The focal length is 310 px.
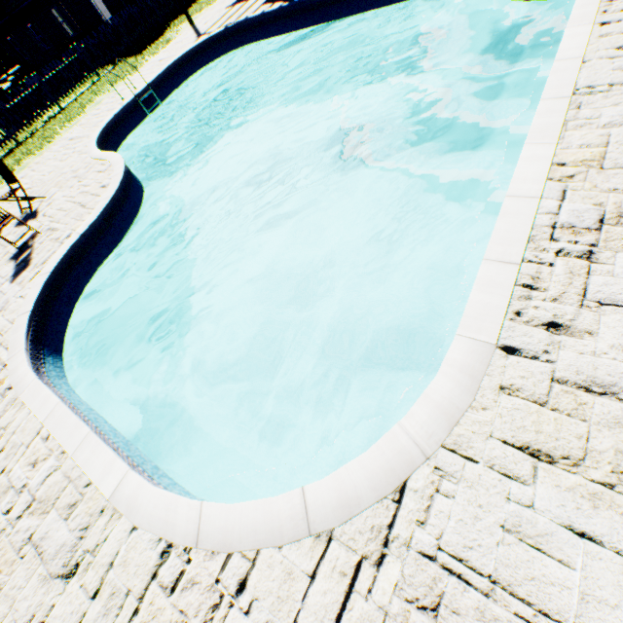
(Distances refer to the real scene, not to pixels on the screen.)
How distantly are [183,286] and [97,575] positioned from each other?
6.72 metres

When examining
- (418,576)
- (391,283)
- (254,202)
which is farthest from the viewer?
(254,202)

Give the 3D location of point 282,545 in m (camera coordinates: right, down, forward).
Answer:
(-0.21, 1.71, 2.28)

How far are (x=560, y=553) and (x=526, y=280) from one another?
194 cm

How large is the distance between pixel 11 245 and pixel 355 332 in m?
8.47

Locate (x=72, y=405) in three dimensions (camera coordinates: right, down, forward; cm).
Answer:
(-324, 127, 422)

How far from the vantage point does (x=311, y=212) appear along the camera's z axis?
8.21m

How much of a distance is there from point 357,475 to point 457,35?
10599 mm

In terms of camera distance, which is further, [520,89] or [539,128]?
[520,89]

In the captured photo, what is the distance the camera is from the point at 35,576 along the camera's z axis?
2844 mm

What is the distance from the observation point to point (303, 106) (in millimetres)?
11656

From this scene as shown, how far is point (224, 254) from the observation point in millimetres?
8586

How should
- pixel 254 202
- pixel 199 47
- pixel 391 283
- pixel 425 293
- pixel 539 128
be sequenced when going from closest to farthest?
pixel 539 128
pixel 425 293
pixel 391 283
pixel 254 202
pixel 199 47

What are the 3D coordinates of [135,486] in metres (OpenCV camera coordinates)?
(-1.65, 1.64, 2.92)

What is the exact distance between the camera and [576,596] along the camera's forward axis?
5.56ft

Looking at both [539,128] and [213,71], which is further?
[213,71]

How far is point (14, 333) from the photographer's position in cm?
519

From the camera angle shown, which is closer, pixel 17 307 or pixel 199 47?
pixel 17 307

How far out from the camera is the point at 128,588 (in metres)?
2.51

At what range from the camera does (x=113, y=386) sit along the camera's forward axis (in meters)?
6.17

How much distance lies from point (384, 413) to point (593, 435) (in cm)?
312

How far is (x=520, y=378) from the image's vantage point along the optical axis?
2.33 m

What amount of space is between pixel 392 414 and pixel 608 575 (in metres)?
3.24
